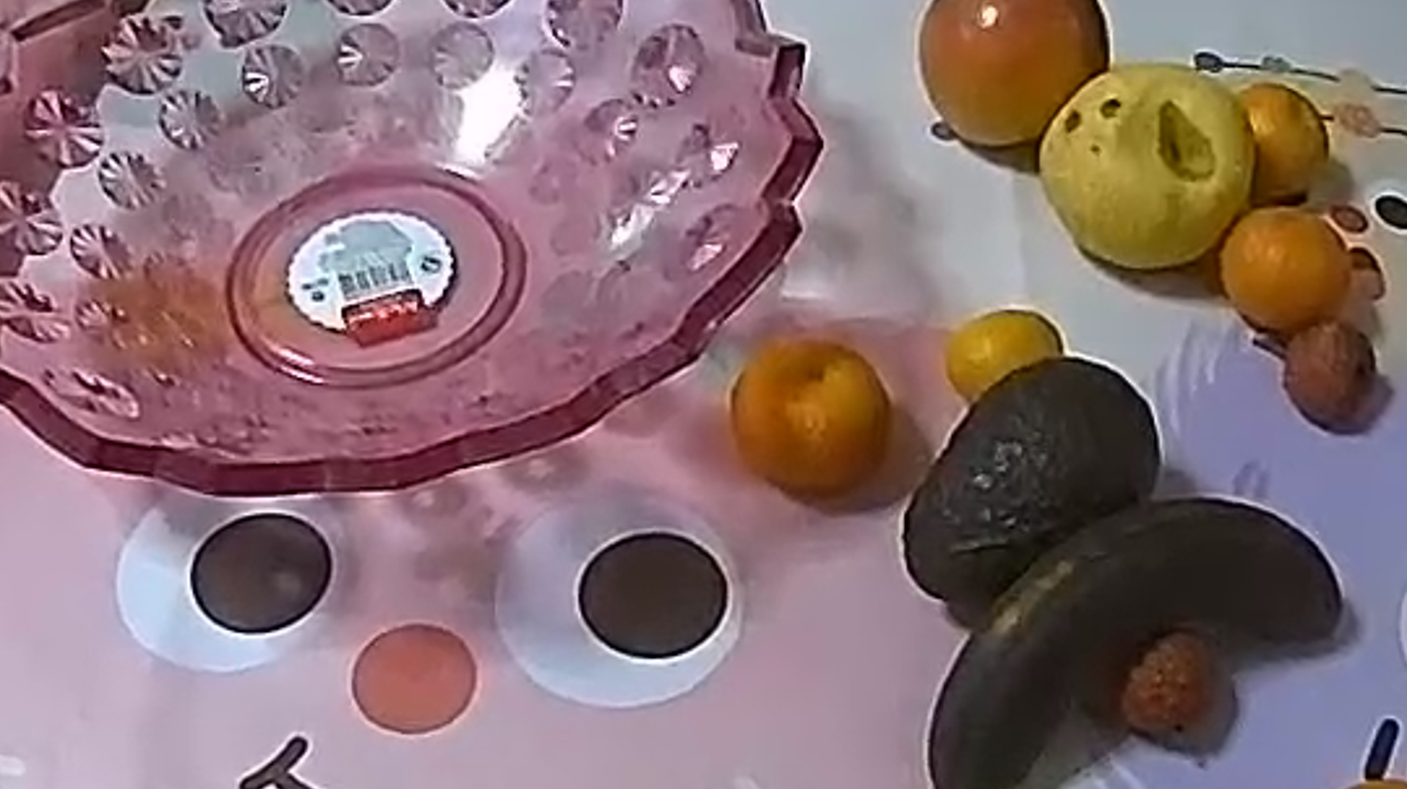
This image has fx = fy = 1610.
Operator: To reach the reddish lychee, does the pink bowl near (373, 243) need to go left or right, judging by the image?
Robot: right
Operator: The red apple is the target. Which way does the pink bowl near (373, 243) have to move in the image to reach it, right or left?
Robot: right
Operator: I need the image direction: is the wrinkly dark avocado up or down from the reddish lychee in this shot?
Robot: up
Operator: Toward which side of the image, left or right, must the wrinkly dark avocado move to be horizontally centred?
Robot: left
